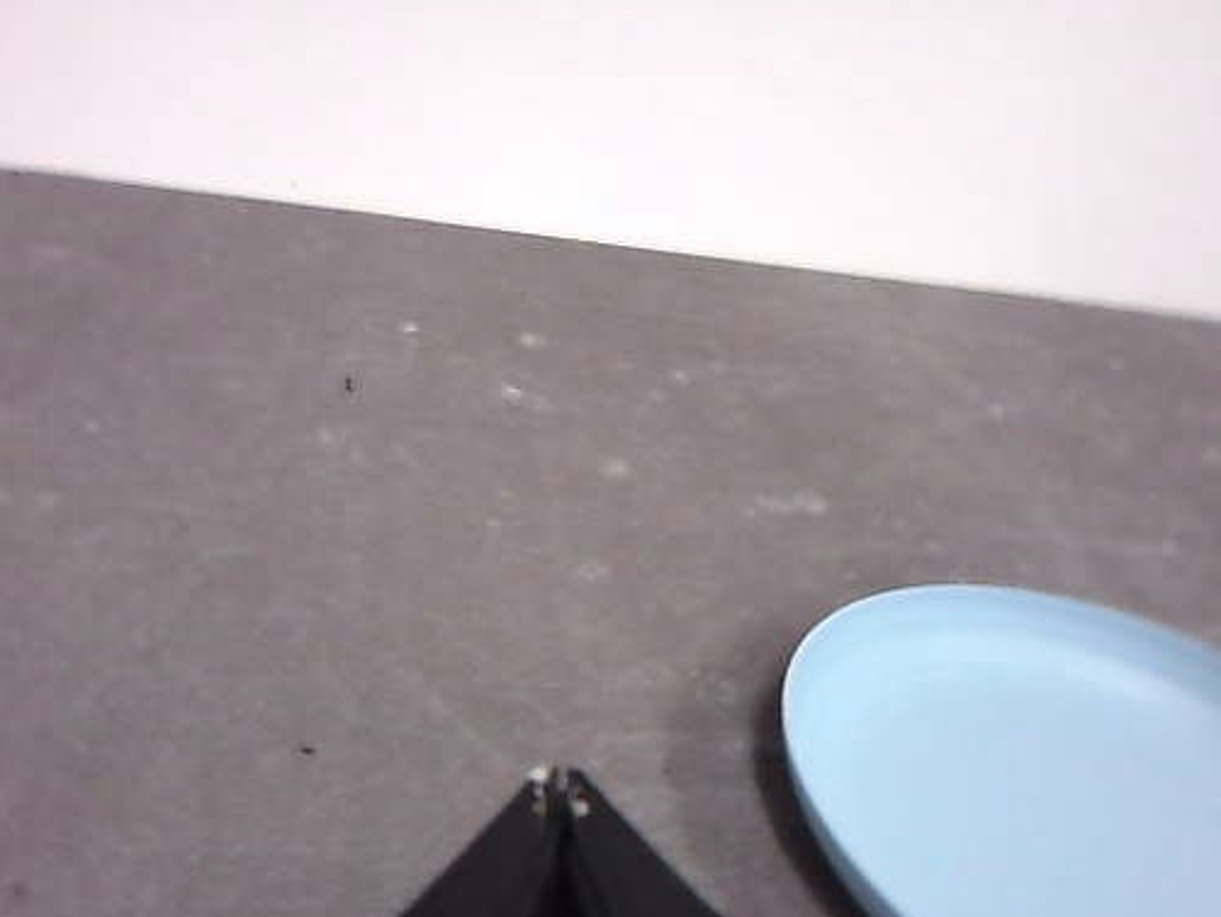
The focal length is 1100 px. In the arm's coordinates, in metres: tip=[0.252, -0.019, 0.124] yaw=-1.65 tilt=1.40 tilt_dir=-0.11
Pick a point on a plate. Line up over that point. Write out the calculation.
Plate: pixel (1066, 791)
Spot straight below the gripper: below the image
Error right in the image ≈ 0.177 m
Error up in the image ≈ 0.161 m
Image right, in the arm's axes = (cos(yaw), sin(yaw)) = (cos(-1.65), sin(-1.65)) = (-0.079, -0.997)
Image up, in the arm's axes = (-sin(yaw), cos(yaw)) = (0.997, -0.079)
Move = error right × image right + error up × image up = 0.177 × (-0.079, -0.997) + 0.161 × (0.997, -0.079) = (0.147, -0.189) m
Goal = tip + move = (0.252, -0.019) + (0.147, -0.189) = (0.399, -0.208) m
Distance to move = √(0.147² + (-0.189)²) = 0.239 m
Lined up already (within 0.02 m)? 0.239 ≥ 0.02, so no
